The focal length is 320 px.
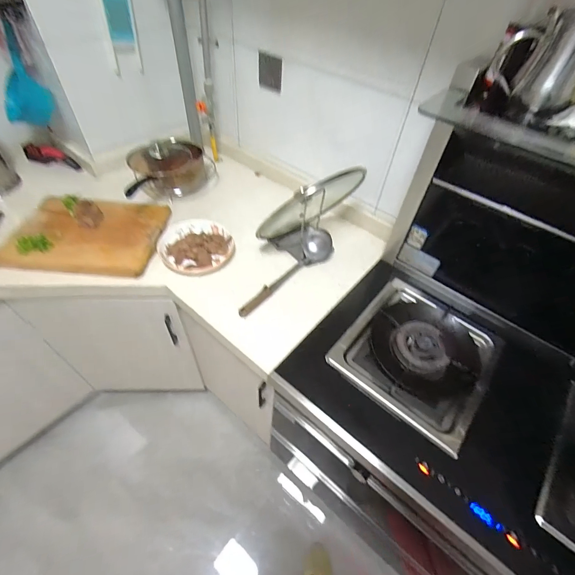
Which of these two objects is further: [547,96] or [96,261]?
[96,261]

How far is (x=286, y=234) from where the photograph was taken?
2.961 ft

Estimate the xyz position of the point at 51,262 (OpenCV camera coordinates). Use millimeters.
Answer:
(-616, -64, 824)

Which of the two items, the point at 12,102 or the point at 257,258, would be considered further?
the point at 12,102

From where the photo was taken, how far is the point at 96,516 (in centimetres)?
116.8

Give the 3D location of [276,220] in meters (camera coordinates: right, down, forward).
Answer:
(-0.030, -0.186, 0.879)

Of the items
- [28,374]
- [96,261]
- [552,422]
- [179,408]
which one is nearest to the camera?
[552,422]

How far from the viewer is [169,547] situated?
1.121m

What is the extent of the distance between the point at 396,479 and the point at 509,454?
0.819ft

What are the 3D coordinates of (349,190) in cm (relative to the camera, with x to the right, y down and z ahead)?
(16.5, -25.9, 84.4)

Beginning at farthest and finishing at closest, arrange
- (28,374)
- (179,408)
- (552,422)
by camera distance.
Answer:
(179,408), (28,374), (552,422)

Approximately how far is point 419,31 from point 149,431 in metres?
1.556

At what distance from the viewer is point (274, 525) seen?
3.874 ft

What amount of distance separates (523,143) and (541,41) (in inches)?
5.49

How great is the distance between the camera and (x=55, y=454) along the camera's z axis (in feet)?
4.112

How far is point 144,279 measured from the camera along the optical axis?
2.720 feet

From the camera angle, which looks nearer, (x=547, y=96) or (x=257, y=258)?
(x=547, y=96)

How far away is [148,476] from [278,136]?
1.359m

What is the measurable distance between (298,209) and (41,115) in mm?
926

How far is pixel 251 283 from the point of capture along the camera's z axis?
832 mm

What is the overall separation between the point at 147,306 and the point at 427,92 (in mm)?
911

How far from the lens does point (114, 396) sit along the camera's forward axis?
1322mm

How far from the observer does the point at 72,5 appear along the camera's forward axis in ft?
2.784
